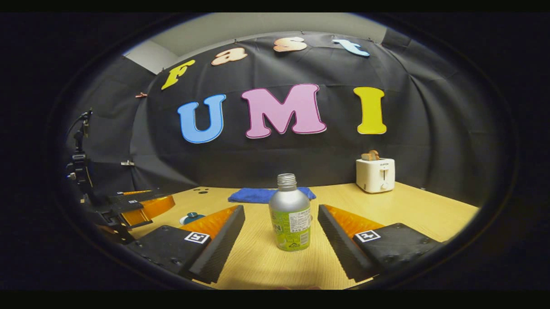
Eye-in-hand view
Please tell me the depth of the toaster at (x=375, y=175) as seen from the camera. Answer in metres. Somewhere near 0.443 metres.
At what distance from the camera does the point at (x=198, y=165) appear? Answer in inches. About 28.7 inches from the camera.
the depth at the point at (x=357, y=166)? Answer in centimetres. 59.4 centimetres, roughly.
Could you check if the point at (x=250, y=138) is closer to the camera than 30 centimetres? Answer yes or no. No
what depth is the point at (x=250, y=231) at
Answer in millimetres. Roughly 307 millimetres.
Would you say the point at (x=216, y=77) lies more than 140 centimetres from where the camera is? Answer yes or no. No
